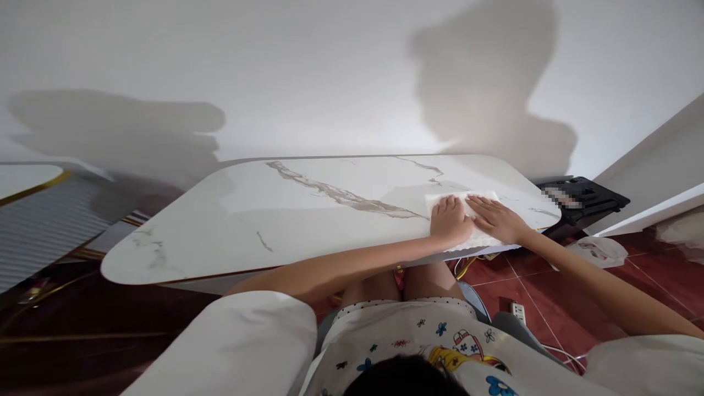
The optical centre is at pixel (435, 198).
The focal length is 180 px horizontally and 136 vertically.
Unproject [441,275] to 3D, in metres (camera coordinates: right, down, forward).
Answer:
(0.020, 0.313, 0.541)

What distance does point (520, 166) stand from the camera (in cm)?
84.8

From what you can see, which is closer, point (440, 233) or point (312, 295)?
point (312, 295)

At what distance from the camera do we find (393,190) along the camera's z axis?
0.437 m

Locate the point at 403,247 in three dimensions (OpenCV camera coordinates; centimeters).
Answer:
(-4.4, 9.1, 24.6)

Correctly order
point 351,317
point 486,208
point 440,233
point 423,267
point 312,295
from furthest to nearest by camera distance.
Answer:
point 423,267
point 351,317
point 486,208
point 440,233
point 312,295

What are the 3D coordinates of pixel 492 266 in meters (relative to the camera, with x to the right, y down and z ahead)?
(0.395, 0.628, 1.222)

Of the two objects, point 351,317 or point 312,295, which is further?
point 351,317

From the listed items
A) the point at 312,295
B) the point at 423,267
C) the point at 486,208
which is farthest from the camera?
the point at 423,267

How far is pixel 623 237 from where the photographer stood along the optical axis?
1735 millimetres

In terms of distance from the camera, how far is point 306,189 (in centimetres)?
41.6

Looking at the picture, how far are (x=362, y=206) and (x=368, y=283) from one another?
1.010ft

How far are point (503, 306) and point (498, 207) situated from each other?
1030 mm

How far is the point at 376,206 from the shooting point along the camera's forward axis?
1.269ft

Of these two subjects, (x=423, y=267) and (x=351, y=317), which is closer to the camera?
(x=351, y=317)

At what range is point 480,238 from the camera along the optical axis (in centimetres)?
32.2

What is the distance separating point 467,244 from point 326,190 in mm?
360

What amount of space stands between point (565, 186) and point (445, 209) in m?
0.818

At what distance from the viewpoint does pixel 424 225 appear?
354mm

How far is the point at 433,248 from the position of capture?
0.264m

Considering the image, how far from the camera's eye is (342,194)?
16.25 inches

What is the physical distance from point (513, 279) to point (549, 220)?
1018 millimetres

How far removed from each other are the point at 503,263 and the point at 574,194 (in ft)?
2.612
